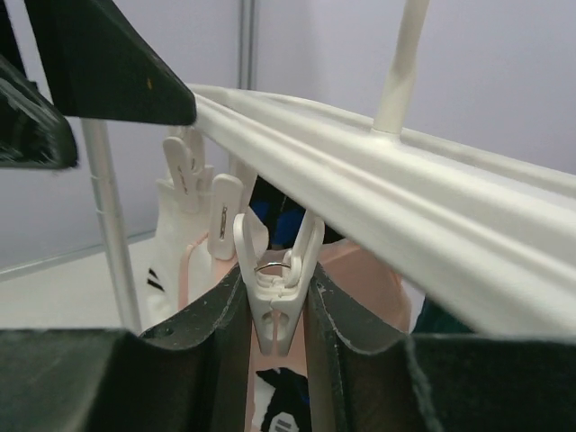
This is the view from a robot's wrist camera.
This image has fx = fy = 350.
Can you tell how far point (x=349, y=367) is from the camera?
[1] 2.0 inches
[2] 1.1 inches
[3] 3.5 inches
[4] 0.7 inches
1
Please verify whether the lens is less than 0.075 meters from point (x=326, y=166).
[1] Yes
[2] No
2
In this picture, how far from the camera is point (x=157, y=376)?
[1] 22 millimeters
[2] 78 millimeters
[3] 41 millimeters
3
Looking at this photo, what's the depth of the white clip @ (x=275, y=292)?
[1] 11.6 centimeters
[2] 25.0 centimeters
1
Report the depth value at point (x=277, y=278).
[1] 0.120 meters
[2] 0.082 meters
1
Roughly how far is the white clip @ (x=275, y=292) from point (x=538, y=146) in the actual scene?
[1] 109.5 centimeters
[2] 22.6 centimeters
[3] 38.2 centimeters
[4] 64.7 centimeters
3
